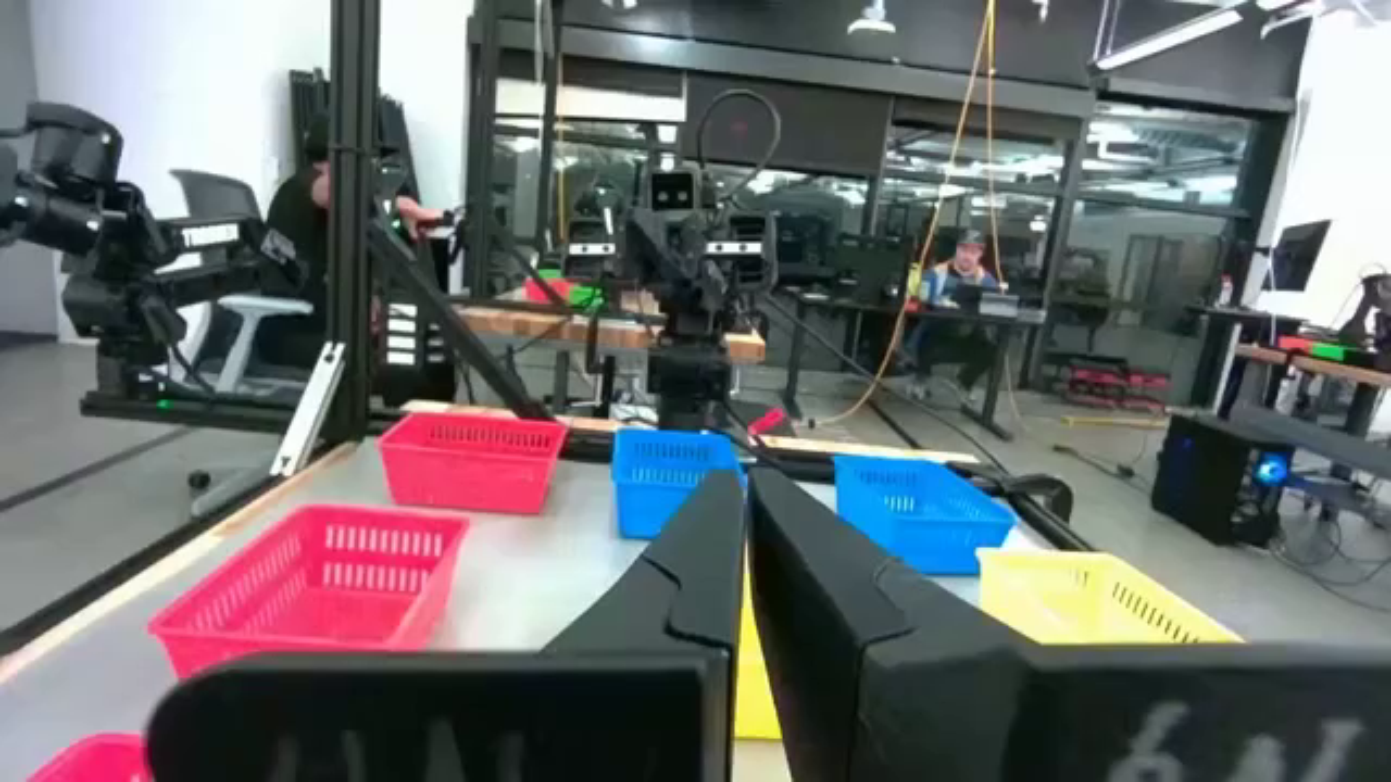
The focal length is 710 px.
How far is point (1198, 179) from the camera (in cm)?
427.0
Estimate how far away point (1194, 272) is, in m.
4.373
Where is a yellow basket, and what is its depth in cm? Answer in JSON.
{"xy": [1074, 598], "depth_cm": 50.3}
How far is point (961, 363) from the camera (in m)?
4.222
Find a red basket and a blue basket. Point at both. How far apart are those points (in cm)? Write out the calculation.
Red basket: pixel (470, 463), depth: about 59.2 cm
Blue basket: pixel (929, 522), depth: about 54.4 cm
Gap in the image plane: about 36.8 cm
Depth gap = 59.2 - 54.4 = 4.8 cm
Straight-line distance = sqrt(gap in the image plane^2 + depth gap^2) = sqrt(36.8^2 + 4.8^2) = 37.1 cm
